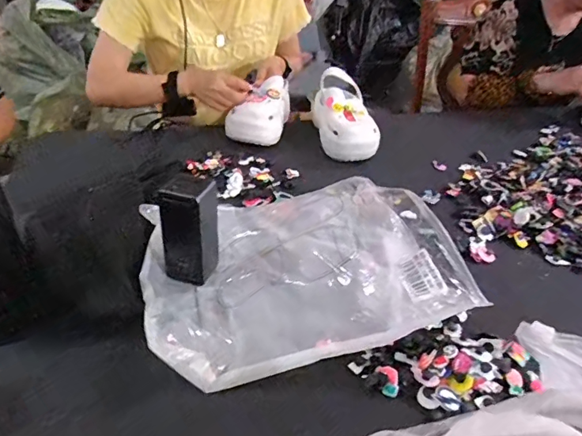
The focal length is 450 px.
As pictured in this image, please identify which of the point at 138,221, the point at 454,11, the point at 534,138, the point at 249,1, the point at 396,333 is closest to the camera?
the point at 396,333

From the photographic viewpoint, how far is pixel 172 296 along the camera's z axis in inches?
21.49

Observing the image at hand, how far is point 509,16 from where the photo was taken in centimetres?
114.9

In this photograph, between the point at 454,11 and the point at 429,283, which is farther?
the point at 454,11

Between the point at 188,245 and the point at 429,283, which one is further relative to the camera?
the point at 188,245

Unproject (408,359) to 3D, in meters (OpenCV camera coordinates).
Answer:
(0.124, 0.150, 0.477)

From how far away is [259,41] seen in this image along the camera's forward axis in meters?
0.999

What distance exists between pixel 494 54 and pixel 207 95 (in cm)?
78.7

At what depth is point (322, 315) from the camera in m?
0.498

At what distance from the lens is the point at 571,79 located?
3.603 feet

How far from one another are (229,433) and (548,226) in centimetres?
53.9

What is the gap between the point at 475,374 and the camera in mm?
461

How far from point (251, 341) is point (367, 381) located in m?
0.129

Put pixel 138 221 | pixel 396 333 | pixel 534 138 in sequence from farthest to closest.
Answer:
pixel 534 138
pixel 138 221
pixel 396 333

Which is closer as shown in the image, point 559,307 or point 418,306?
point 418,306

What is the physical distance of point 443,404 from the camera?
1.431 ft

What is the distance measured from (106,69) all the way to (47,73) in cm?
116.1

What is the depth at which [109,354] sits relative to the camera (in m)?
0.480

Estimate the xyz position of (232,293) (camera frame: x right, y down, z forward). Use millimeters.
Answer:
(-71, 91, 549)

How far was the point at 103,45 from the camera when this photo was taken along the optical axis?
2.979ft

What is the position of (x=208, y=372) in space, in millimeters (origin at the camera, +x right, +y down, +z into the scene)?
(-82, 154, 450)

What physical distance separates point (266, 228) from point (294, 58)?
2.050 ft

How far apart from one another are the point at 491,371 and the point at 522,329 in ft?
0.724
